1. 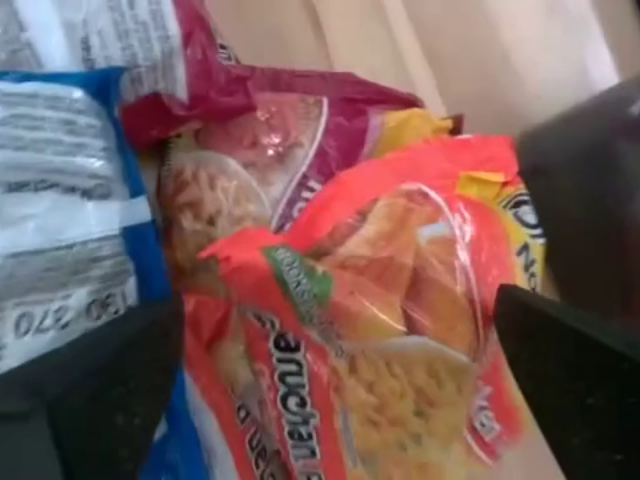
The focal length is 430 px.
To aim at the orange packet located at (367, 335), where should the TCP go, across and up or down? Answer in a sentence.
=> The horizontal and vertical correction to target the orange packet located at (367, 335) is 0.2 inches right and 0.1 inches down.
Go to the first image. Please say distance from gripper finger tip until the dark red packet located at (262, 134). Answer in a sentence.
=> The straight-line distance between the gripper tips and the dark red packet located at (262, 134) is 2.5 inches.
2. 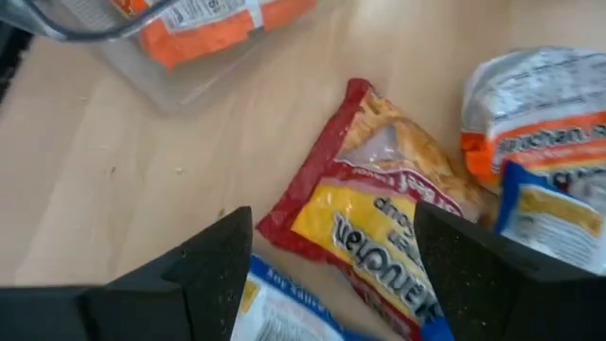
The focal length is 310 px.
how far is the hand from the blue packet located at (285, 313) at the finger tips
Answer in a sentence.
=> The blue packet located at (285, 313) sits 2.6 inches from the gripper's fingertips.
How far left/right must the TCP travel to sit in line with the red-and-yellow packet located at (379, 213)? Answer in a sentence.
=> Laterally, the red-and-yellow packet located at (379, 213) lies away from the gripper tips by 1.1 inches right.
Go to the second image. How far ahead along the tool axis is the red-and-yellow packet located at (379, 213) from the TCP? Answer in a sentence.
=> Depth-wise, along the approach, the red-and-yellow packet located at (379, 213) lies in front of the fingers by 1.8 inches.
